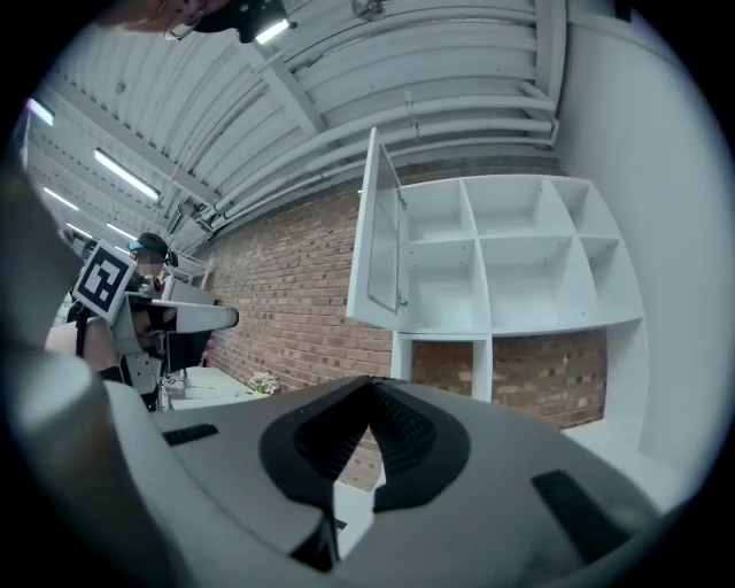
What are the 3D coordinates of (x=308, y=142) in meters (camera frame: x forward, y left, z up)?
(1.033, 0.452, 1.118)

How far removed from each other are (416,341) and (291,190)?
5.555 ft

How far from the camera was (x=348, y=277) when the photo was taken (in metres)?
1.07

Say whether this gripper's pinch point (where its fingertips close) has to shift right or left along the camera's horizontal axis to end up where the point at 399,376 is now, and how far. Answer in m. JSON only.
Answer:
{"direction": "right", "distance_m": 0.103}

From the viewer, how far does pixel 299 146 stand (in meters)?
1.06

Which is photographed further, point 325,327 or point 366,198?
point 325,327

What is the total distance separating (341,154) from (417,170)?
1.964 feet

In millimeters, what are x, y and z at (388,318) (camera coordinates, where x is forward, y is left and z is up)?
(461, -55, -74)

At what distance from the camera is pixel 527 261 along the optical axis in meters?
0.61

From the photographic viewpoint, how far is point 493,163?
93.7cm

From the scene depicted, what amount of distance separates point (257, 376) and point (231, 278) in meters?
1.32

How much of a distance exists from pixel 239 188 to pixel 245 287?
3.418 ft

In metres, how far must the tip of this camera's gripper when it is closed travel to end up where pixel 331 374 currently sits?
0.93

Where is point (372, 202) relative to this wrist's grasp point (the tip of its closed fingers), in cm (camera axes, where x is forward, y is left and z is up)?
(29.4, -1.8, 27.1)

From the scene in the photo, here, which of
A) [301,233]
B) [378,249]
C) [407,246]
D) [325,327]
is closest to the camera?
[378,249]

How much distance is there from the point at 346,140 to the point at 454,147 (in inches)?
38.10

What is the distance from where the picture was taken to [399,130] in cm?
92.1

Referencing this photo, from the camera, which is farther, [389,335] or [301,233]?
[301,233]

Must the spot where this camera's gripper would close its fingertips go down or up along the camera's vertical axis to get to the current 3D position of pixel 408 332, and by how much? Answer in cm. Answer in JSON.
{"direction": "down", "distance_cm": 7.9}

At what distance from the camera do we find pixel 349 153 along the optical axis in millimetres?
1112

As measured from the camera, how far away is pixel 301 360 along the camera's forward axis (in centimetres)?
101.5

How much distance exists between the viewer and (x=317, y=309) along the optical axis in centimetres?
108.5

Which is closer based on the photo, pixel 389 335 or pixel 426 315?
pixel 426 315

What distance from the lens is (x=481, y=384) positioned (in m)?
0.46

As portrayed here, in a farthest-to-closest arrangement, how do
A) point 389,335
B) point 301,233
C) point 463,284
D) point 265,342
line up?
point 301,233 > point 265,342 > point 389,335 > point 463,284

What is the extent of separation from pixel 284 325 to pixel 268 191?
1.35 metres

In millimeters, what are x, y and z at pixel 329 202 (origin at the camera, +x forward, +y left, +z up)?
(1394, 342, 770)
